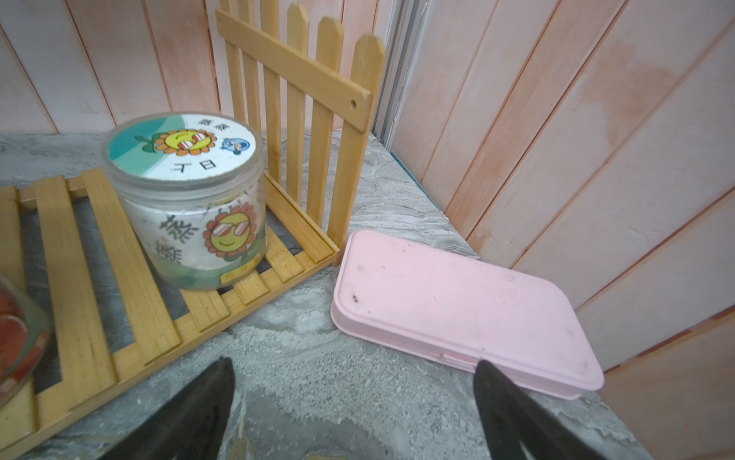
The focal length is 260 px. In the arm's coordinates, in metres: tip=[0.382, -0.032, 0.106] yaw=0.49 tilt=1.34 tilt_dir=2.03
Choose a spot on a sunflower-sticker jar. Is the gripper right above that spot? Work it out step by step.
Sunflower-sticker jar: at (182, 161)
Where the gripper would land: (332, 442)
Offset right in the picture ≈ -0.098 m
Offset up in the picture ≈ 0.088 m
Picture right, in the arm's axes = (cos(yaw), sin(yaw)) = (cos(0.49), sin(0.49)) = (0.882, 0.471)
Picture up, in the arm's axes = (-sin(yaw), cos(yaw)) = (-0.471, 0.882)
Move = offset right × picture right + offset up × picture up = -0.098 × (0.882, 0.471) + 0.088 × (-0.471, 0.882) = (-0.128, 0.031) m
Goal = tip + move = (0.382, -0.032) + (-0.128, 0.031) = (0.254, -0.001) m
Distance to move = √((-0.128)² + 0.031²) = 0.132 m
Lined up (within 0.02 m)? 0.132 ≥ 0.02, so no
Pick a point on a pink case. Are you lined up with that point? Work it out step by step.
Pink case: at (435, 304)
Where the gripper would land: (332, 442)
Offset right in the picture ≈ 0.072 m
Offset up in the picture ≈ 0.078 m
Picture right, in the arm's axes = (cos(yaw), sin(yaw)) = (cos(0.49), sin(0.49)) = (0.882, 0.471)
Picture up, in the arm's axes = (-sin(yaw), cos(yaw)) = (-0.471, 0.882)
Move = offset right × picture right + offset up × picture up = 0.072 × (0.882, 0.471) + 0.078 × (-0.471, 0.882) = (0.027, 0.103) m
Goal = tip + move = (0.382, -0.032) + (0.027, 0.103) = (0.409, 0.071) m
Distance to move = √(0.027² + 0.103²) = 0.106 m
Lined up (within 0.02 m)? 0.106 ≥ 0.02, so no
